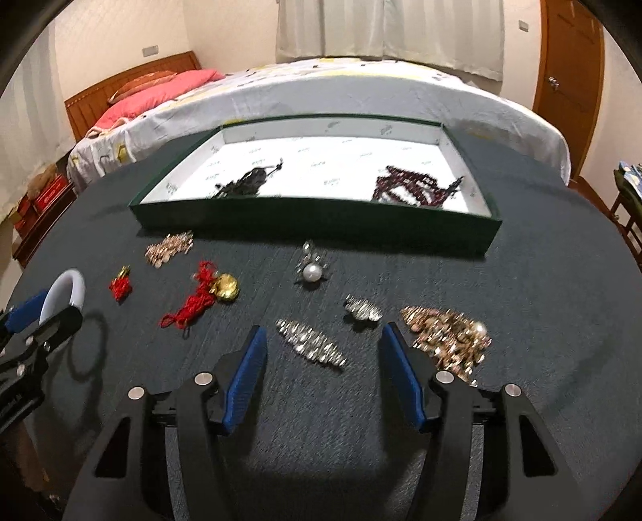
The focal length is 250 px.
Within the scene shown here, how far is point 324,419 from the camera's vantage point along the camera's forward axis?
0.337 feet

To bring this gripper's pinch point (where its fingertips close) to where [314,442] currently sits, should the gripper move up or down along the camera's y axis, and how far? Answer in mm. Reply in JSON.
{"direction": "down", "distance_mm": 45}

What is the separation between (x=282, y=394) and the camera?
0.11m

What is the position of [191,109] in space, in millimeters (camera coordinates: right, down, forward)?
(-370, -444, 503)

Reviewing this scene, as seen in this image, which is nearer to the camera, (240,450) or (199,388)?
(199,388)

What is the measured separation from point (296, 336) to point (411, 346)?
0.205 ft

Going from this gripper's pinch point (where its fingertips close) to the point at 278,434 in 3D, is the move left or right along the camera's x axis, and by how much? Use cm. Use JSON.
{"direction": "left", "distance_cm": 2.4}

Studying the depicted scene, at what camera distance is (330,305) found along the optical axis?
14.4cm

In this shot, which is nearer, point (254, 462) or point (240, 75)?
point (254, 462)

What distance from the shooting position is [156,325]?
5.51 inches

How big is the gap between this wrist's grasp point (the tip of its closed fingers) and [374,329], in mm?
27

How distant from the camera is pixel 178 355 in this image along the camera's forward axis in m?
0.13

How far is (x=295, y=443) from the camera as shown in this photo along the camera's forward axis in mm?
95

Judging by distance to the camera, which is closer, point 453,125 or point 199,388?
point 199,388

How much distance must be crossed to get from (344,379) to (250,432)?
56 millimetres

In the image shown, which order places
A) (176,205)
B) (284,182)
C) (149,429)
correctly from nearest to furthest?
1. (149,429)
2. (176,205)
3. (284,182)

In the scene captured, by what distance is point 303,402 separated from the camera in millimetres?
109

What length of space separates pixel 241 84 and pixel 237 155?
1.699ft

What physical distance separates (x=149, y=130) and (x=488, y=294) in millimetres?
922

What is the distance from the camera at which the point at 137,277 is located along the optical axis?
0.558 feet

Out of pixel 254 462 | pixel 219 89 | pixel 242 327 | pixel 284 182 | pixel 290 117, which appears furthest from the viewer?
pixel 219 89

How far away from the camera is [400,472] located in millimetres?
81

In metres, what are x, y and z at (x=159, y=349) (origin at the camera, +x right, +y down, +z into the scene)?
(-0.108, 0.053, 0.128)

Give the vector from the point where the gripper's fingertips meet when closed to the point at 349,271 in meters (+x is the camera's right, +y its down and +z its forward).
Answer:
(0.015, -0.035, 0.030)

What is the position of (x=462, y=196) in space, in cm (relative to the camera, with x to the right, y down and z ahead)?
(13.2, -7.0, 20.3)

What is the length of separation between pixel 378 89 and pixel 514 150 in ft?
1.08

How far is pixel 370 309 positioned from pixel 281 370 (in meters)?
0.06
